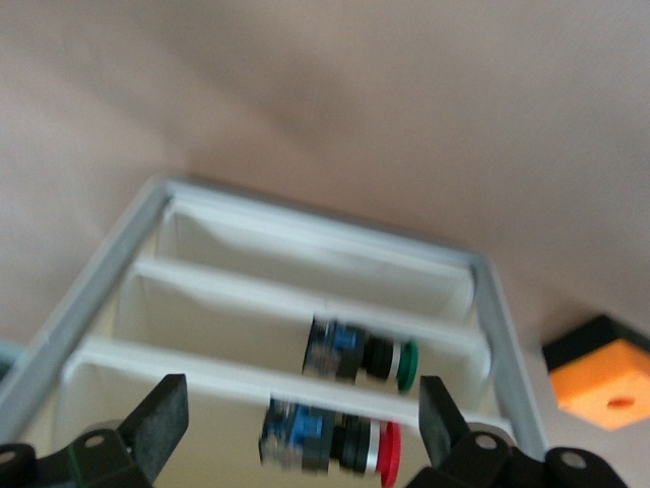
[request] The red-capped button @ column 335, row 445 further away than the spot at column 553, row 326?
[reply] no
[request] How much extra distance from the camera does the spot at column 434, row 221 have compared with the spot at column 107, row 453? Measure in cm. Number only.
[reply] 22.2
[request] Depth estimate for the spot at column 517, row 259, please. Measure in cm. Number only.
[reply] 33.6
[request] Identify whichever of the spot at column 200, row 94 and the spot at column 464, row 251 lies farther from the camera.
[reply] spot at column 464, row 251
